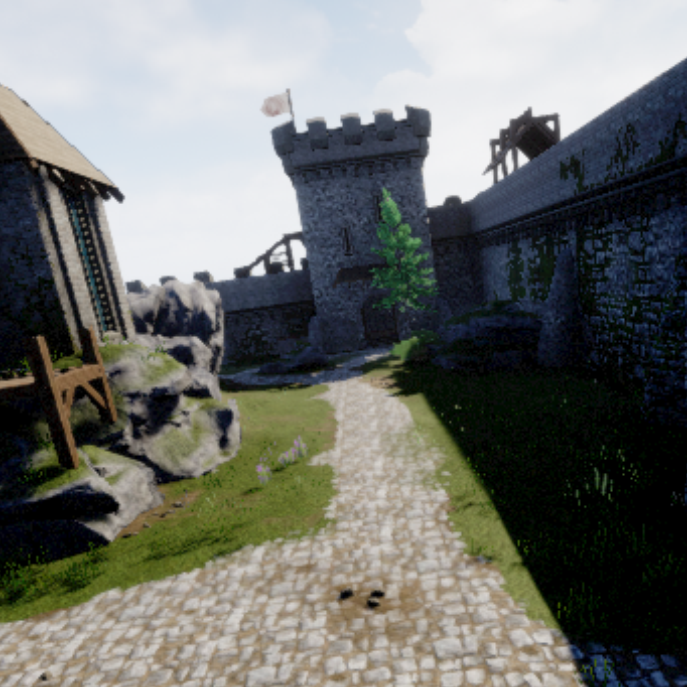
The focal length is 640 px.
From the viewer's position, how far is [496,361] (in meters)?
33.6

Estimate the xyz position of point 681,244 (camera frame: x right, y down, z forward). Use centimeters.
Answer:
(1021, -293, 1911)

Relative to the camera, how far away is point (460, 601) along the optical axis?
1008 centimetres

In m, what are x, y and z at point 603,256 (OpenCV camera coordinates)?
(11.15, -3.62, 27.42)

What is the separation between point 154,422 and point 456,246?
40087mm

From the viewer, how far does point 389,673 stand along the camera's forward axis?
8421 millimetres

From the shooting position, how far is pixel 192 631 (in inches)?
420

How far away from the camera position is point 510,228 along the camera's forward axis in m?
41.9

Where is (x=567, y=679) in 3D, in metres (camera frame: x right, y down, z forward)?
(3.02, 4.52, 7.82)

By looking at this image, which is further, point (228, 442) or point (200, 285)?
point (200, 285)

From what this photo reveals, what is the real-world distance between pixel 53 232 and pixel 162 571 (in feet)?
42.1

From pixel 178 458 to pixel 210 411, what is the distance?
2.67 metres

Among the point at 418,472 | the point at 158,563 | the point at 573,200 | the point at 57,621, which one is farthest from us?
the point at 573,200

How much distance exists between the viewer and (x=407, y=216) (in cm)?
5308

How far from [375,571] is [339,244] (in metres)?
43.3

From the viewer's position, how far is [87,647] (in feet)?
35.3

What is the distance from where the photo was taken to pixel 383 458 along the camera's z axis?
64.5 ft

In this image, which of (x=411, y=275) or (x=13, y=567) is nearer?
(x=13, y=567)

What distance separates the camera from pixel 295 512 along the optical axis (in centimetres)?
1574

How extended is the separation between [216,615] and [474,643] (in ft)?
15.7

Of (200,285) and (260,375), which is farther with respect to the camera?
(260,375)

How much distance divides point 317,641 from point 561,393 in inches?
719

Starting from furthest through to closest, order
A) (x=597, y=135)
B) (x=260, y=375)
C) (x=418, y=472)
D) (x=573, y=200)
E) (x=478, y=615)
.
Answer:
(x=260, y=375) > (x=573, y=200) > (x=597, y=135) > (x=418, y=472) > (x=478, y=615)
